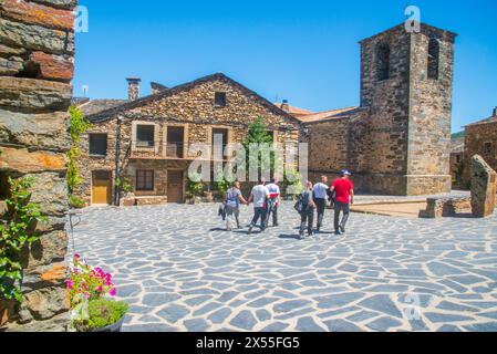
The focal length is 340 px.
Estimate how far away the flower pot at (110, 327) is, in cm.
369.9
